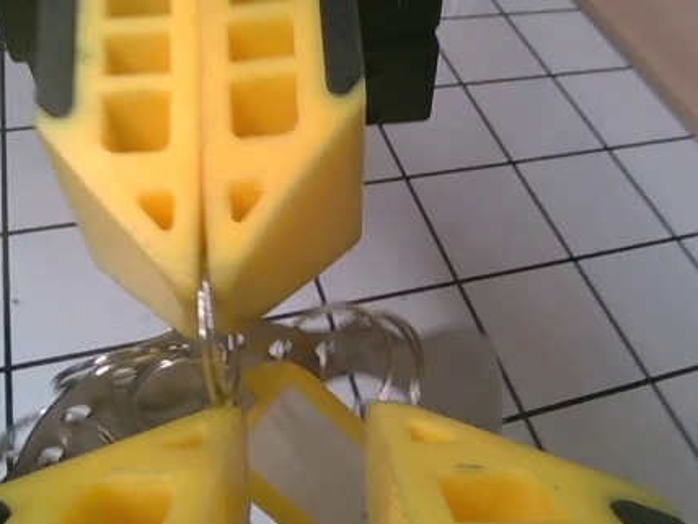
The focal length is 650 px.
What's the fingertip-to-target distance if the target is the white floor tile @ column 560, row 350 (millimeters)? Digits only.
392
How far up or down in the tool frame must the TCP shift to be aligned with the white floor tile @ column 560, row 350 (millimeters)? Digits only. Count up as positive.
-211
